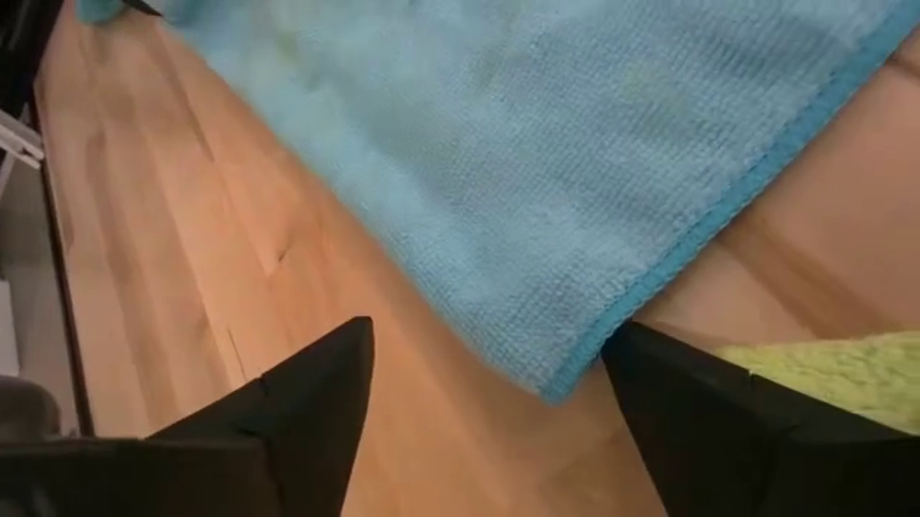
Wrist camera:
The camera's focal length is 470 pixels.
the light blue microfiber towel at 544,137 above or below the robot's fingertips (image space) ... above
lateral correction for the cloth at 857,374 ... right
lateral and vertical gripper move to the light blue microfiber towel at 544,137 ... 1 cm to the right, 4 cm up
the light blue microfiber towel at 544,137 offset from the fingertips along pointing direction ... 3 cm
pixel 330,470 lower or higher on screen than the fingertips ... lower
